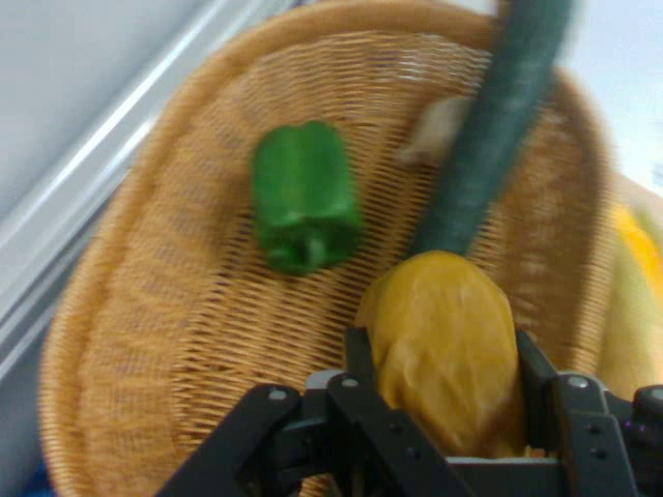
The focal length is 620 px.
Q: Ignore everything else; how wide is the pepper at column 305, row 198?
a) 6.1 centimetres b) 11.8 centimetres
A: a
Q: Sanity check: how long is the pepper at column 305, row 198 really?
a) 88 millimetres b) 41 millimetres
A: a
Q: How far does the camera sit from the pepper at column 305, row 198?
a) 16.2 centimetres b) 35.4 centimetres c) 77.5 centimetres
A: b
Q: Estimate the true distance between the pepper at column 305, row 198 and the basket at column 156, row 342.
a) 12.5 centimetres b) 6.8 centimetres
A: a
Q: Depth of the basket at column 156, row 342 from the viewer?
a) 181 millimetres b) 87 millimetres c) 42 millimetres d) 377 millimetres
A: d
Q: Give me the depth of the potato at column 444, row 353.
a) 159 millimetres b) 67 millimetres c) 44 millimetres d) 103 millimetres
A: a
